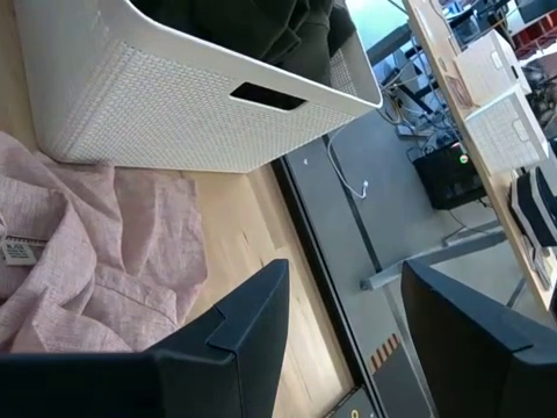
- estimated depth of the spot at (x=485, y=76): 201 cm
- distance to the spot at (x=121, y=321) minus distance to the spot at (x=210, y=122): -6 cm
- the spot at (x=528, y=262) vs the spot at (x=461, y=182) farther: The spot at (x=461, y=182)
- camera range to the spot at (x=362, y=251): 237 cm
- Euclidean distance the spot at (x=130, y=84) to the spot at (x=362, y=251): 222 cm
